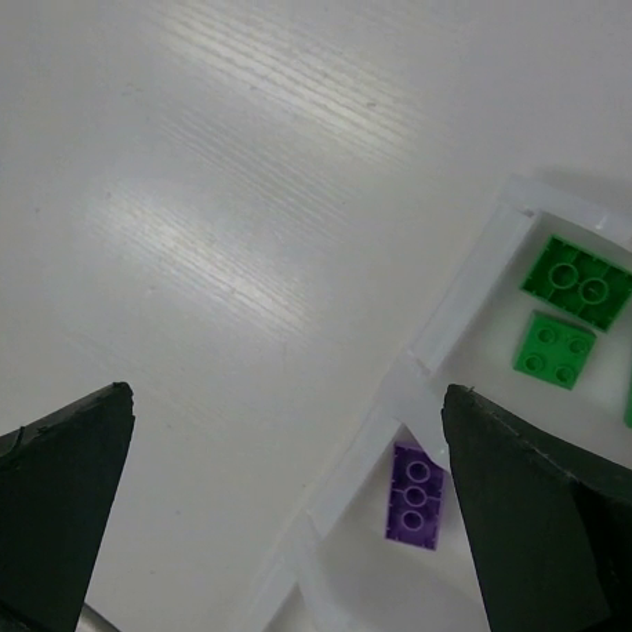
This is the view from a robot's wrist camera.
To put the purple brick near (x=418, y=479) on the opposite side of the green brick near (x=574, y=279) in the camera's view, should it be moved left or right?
Right.
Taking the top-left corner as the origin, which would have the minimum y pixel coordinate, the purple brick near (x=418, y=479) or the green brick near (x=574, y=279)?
The green brick.
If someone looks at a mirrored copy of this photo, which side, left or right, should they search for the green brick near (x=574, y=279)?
Left.
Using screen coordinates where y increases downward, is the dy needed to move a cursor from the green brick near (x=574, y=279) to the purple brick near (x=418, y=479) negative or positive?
Positive.
